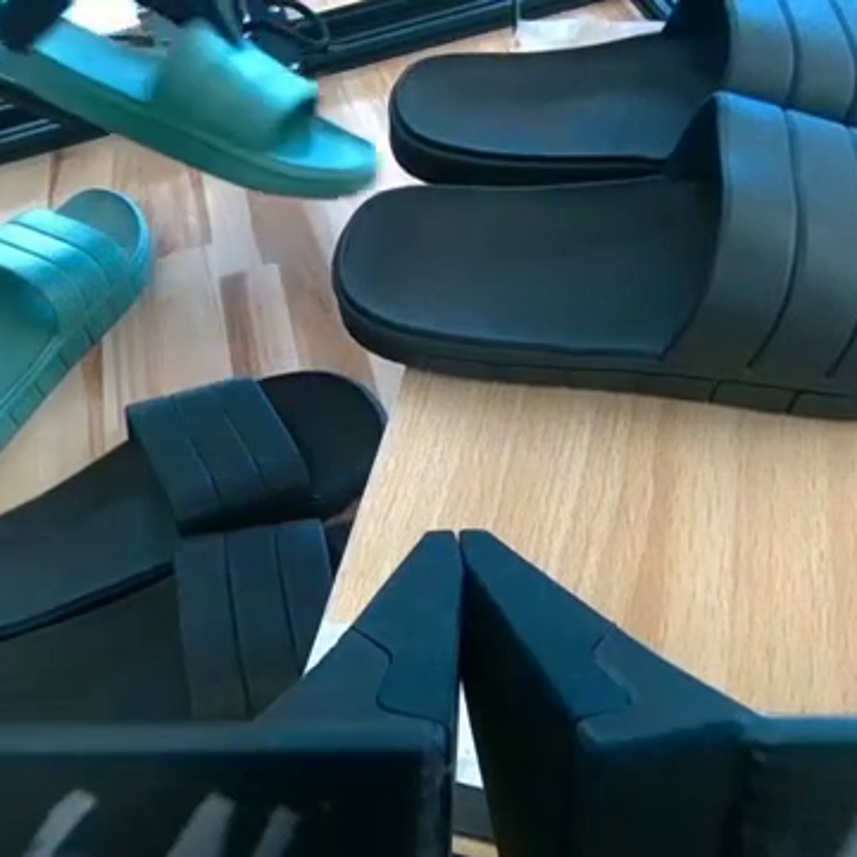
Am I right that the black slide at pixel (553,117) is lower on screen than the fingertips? no
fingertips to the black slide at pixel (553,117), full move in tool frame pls 5.7 centimetres right / 6.6 centimetres up / 25.7 centimetres forward
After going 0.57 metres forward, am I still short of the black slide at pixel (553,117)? no
